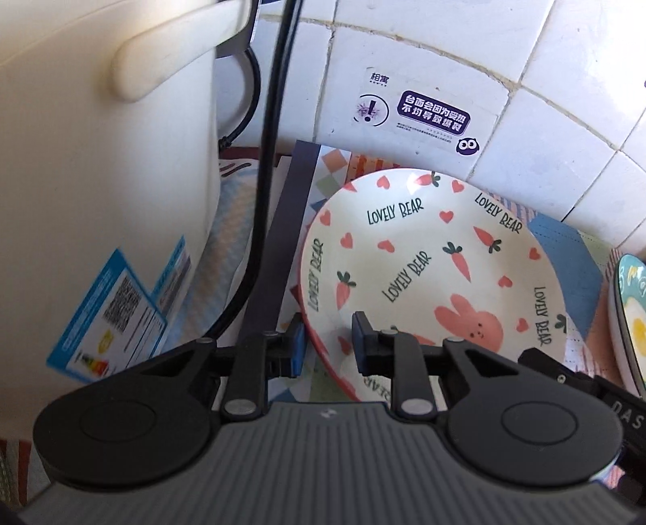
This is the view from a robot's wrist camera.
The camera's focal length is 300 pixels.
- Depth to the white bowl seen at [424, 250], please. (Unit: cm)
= 21.7
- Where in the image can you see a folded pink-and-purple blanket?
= No folded pink-and-purple blanket visible
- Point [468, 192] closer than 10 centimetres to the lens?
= No
